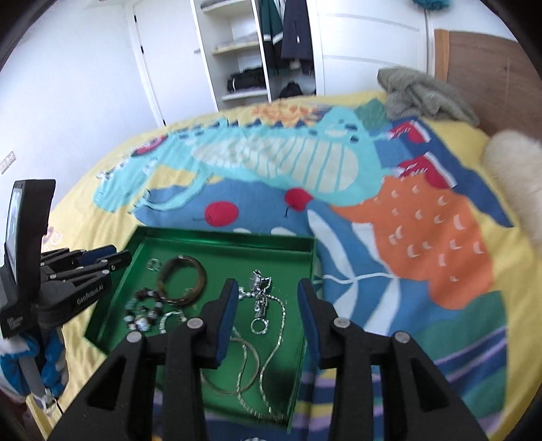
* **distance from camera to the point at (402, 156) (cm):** 35.8
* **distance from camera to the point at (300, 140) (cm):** 48.5
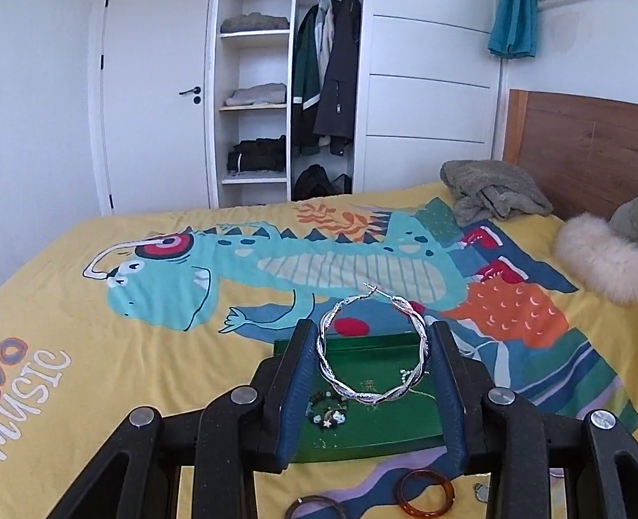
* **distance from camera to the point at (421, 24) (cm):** 133.1
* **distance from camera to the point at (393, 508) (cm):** 33.7
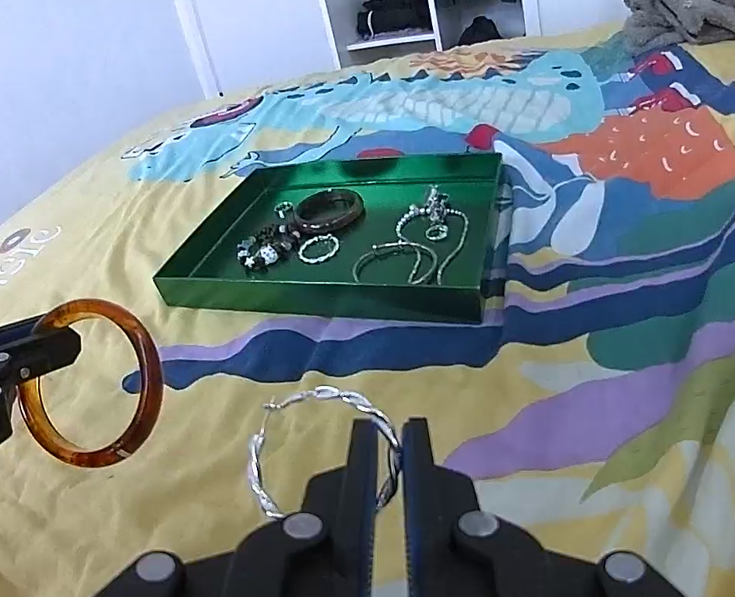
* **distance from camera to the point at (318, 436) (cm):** 29.0
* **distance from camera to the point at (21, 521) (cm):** 27.0
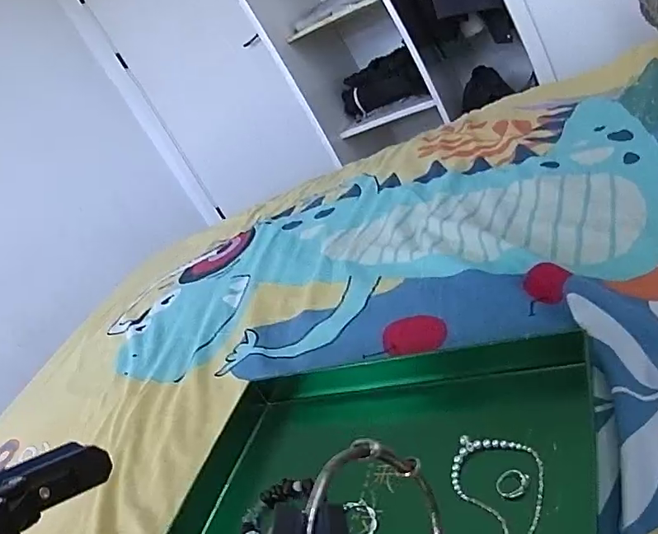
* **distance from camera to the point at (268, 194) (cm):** 255.1
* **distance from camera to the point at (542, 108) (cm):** 89.1
